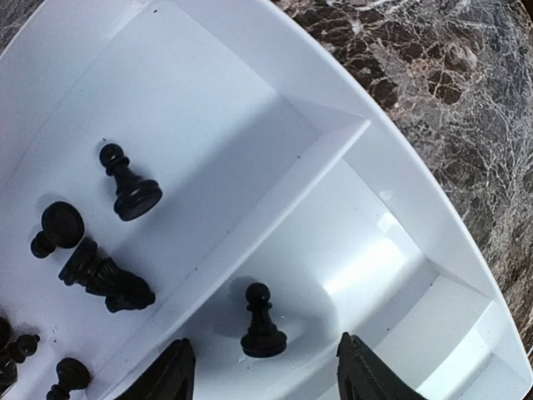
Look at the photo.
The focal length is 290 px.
What is the two-direction offset between the gripper axis and the white tray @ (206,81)?
a) left by 20 mm, down by 87 mm b) left by 20 mm, up by 87 mm
Answer:
b
Give the lateral move that would center the gripper on the small black pawn @ (263,342).
Answer:
left by 1 mm
How far in the gripper's pointing direction does the white tray lie beyond the fingertips?
a) 17 mm b) 57 mm c) 31 mm
Answer:
c
